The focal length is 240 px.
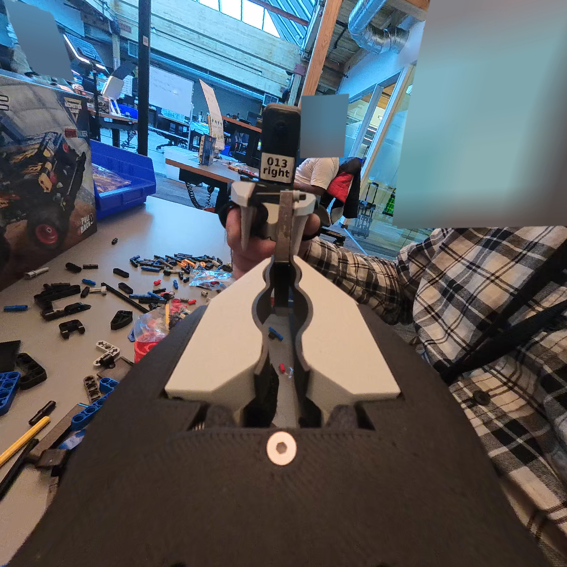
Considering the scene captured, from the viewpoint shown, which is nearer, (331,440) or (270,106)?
(331,440)

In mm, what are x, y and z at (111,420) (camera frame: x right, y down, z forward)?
(-42, 33, 58)

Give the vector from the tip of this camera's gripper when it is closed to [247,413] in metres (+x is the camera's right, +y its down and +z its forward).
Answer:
(-0.031, 0.128, 0.055)

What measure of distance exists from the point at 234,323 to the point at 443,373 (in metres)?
0.26

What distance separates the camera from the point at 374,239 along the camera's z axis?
4.24m

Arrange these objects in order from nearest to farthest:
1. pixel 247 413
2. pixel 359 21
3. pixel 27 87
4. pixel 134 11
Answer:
pixel 247 413
pixel 27 87
pixel 359 21
pixel 134 11

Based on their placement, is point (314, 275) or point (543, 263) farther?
point (543, 263)

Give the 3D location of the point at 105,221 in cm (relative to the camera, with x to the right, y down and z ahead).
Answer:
(-33.1, -11.5, 44.2)

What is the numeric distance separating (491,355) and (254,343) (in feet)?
0.84

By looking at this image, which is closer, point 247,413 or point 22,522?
point 22,522

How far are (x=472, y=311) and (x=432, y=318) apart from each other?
46mm

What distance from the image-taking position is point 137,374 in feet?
0.22

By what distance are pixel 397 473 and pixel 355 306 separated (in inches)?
2.17

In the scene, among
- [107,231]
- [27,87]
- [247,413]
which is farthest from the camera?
[107,231]

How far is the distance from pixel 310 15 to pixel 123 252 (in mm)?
6809

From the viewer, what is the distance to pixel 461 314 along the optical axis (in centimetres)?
26.2

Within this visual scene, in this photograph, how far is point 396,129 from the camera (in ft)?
11.35

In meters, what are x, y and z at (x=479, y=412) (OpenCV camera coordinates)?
(0.169, 0.112, 0.205)

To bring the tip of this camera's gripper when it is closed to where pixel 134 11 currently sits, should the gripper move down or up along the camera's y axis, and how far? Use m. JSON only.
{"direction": "up", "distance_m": 5.509}

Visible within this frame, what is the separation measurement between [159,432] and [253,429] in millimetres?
23

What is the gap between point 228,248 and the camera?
1.647ft

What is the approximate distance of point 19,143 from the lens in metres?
0.23

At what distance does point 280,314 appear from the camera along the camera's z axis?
14.2 cm

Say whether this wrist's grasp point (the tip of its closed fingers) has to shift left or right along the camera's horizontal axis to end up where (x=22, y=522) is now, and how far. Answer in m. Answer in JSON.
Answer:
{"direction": "left", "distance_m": 0.140}

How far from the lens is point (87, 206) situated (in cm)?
36.0

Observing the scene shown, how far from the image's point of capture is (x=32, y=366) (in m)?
0.19

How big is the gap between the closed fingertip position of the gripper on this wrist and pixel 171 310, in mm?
198
